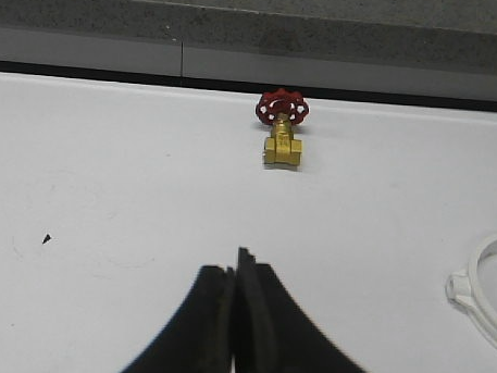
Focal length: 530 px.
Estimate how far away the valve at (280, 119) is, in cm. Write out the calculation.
Real size: about 7.3 cm
Edge pixels: (278, 162), (283, 89)
Size in the image = sqrt((283 - 278)^2 + (162 - 89)^2) = 73 px
Distance from the camera = focal length * real size / size in the image = 530 * 7.3 / 73 = 53.0 cm
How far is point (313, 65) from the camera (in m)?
0.571
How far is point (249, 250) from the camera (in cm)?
42.8
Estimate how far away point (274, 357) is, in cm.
8.0
